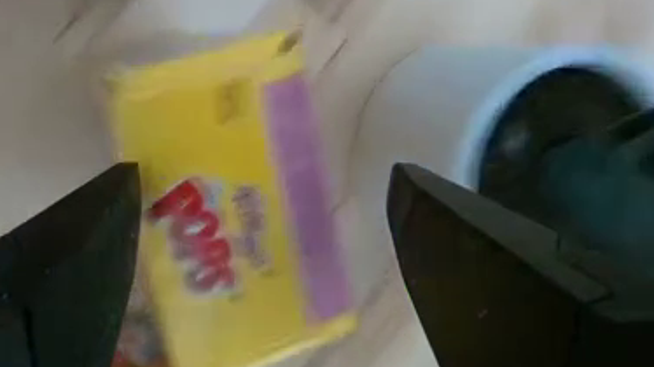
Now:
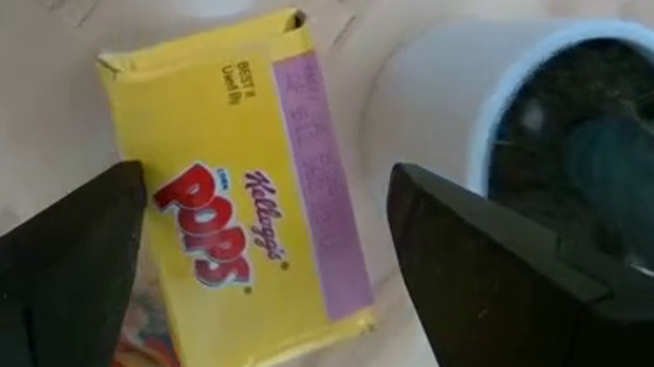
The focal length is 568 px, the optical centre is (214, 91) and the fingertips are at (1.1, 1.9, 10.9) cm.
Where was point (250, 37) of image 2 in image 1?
[243, 60]
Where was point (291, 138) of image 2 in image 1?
[278, 156]
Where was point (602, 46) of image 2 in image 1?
[579, 71]
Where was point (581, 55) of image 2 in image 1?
[560, 79]
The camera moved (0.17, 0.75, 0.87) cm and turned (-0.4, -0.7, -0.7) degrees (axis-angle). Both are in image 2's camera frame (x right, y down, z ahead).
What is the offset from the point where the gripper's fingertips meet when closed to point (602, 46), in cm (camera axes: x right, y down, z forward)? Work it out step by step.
Same point in image 1: (579, 71)
Lens distortion: small
Corrected for the turn = (579, 71) rotated by (0.4, 0.7, 0.7) degrees = (589, 71)
Shift in y = 71 − 46 = 25 px
Pixels from centre = 71 − 91 = -20 px
Depth = (focal length × move down − pixels from centre × move ahead) / shift = (568 × 0.75 − (-20) × 0.87) / 25 = (426 − (-17.4)) / 25 = 443.4 / 25 = 17.7 cm
Right of the camera = (x − centre x) × depth / focal length = (602 − 214) × 17.7 / 568 = 12.1 cm
Down from the camera = (y − centre y) × depth / focal length = (46 − 91) × 17.7 / 568 = -1.4 cm
Offset = (right, down, depth) − fingertips = (12.1, -1.4, 17.7) − (1.1, 1.9, 10.9) = (11.0, -3.3, 6.8) cm
Is that point where the fingertips would close? no
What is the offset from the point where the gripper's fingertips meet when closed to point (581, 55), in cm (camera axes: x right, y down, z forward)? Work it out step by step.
Same point in image 1: (560, 79)
Lens distortion: small
Corrected for the turn = (560, 79) rotated by (0.4, 0.7, 0.7) degrees = (570, 79)
Shift in y = 79 − 55 = 24 px
Pixels from centre = 79 − 91 = -12 px
Depth = (focal length × move down − pixels from centre × move ahead) / shift = (568 × 0.75 − (-12) × 0.87) / 24 = (426 − (-10.44)) / 24 = 436.44 / 24 = 18.2 cm
Right of the camera = (x − centre x) × depth / focal length = (581 − 214) × 18.2 / 568 = 11.8 cm
Down from the camera = (y − centre y) × depth / focal length = (55 − 91) × 18.2 / 568 = -1.2 cm
Offset = (right, down, depth) − fingertips = (11.8, -1.2, 18.2) − (1.1, 1.9, 10.9) = (10.7, -3.1, 7.3) cm
Is that point where the fingertips would close? no
